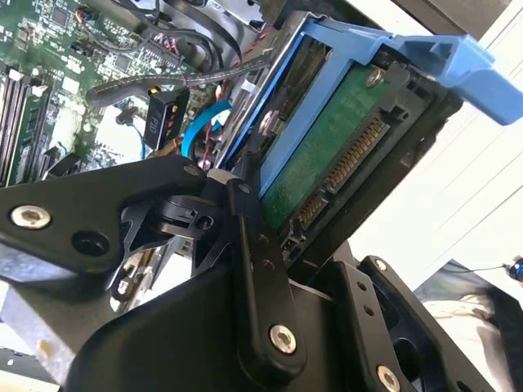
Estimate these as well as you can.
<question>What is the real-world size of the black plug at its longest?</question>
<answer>2.3 cm</answer>
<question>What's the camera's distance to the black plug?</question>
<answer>11.9 cm</answer>
